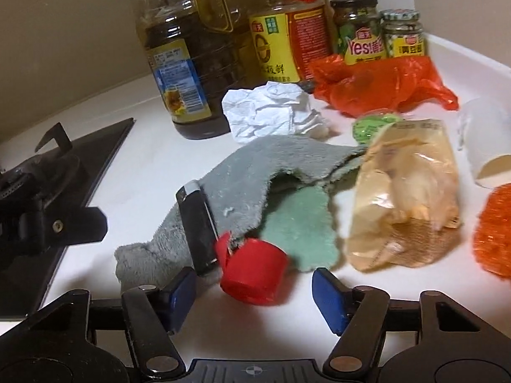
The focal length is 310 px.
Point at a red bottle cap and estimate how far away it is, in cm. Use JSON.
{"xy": [251, 273], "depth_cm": 12.9}
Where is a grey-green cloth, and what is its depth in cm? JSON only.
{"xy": [254, 176], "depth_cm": 21.6}
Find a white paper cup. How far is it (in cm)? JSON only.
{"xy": [493, 156], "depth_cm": 17.9}
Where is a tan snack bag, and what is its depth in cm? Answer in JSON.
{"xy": [404, 194], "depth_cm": 14.6}
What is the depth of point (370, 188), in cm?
15.0
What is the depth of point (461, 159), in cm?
22.7
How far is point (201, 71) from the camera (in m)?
0.324
